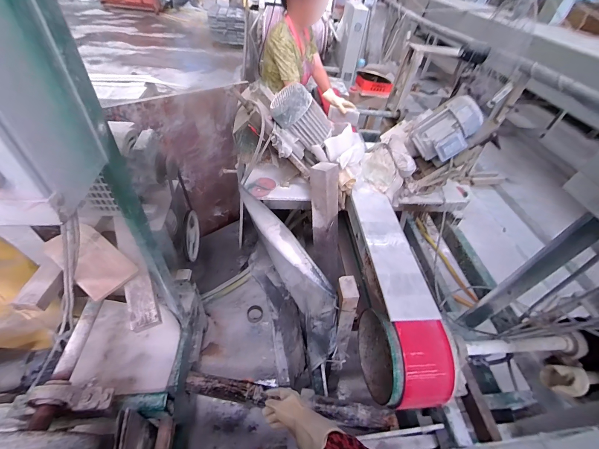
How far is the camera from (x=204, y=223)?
177.0cm

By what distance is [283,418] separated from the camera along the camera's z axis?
562mm

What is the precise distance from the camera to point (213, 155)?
4.656ft

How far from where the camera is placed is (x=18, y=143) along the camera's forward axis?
1.034 ft

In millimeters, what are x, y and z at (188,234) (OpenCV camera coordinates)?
(-449, 41, 1099)

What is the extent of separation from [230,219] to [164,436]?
4.158 feet

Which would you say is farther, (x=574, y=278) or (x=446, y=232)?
(x=446, y=232)

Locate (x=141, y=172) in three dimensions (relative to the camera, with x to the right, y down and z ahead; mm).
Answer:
(-480, -157, 823)

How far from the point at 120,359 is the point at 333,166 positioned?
0.993m

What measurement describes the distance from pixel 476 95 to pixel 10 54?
1.532 m

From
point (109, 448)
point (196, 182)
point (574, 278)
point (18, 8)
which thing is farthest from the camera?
point (196, 182)

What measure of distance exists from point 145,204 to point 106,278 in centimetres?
25.1

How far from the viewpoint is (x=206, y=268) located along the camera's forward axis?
63.49 inches

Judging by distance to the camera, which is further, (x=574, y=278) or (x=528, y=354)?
(x=528, y=354)

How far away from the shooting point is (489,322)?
1187mm

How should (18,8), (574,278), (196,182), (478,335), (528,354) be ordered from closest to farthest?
(18,8) → (574,278) → (528,354) → (478,335) → (196,182)

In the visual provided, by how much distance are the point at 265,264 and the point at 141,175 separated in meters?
0.880

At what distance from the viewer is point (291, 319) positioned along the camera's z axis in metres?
1.341

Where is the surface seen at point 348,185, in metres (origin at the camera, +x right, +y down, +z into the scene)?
(0.192, -0.152, 1.064)

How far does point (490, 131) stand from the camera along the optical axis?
106.8 cm

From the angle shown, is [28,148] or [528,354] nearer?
[28,148]

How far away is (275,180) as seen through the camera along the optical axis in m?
1.207

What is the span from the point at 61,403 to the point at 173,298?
33.0 cm
